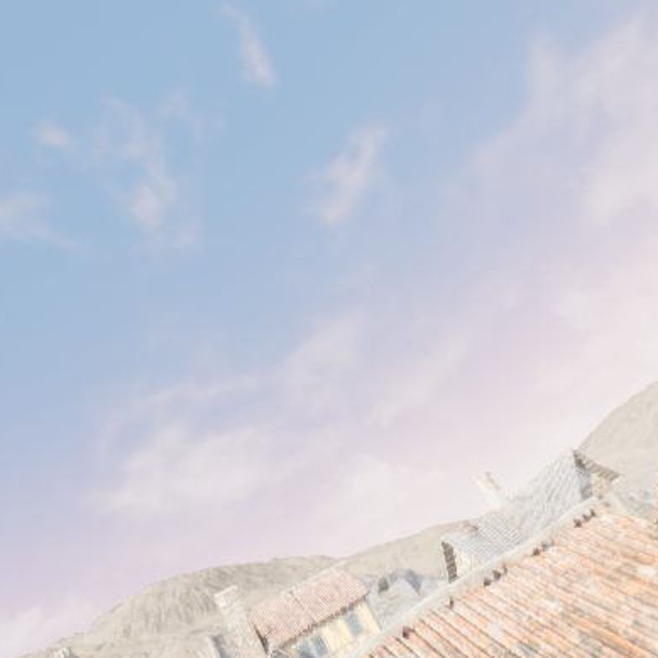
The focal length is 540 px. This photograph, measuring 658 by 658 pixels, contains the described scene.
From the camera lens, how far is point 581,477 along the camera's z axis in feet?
96.7

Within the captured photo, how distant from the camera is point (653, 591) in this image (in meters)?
5.50

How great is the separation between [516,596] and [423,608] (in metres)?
1.16

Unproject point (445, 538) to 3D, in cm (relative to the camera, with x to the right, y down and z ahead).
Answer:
(724, 1297, 3099)

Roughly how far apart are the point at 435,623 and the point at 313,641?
29.4 meters

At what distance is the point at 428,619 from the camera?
6011 millimetres

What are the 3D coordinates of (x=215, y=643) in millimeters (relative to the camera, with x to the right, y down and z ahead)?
(-13745, 39178, 64151)

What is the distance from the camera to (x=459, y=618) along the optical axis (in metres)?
5.86

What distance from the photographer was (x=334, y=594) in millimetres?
33537

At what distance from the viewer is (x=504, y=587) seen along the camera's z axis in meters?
6.23

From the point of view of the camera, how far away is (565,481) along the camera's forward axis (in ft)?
94.8

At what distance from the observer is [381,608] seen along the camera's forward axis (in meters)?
67.9

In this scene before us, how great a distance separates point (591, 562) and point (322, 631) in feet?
97.3

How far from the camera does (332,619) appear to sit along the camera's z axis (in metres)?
31.8

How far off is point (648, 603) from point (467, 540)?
27470 millimetres

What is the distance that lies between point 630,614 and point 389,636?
8.98 feet

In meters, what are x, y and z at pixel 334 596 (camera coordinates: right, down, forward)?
(0.43, 17.57, 33.34)

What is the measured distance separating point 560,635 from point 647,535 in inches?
92.1
